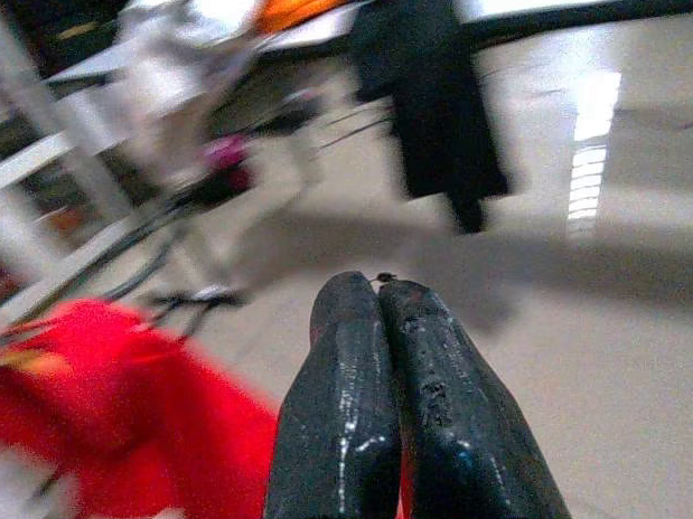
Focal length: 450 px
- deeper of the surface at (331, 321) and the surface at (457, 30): the surface at (457, 30)
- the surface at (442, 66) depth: 530 mm
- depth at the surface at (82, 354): 255 mm
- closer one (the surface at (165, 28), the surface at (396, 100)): the surface at (396, 100)
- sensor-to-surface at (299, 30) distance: 714 mm
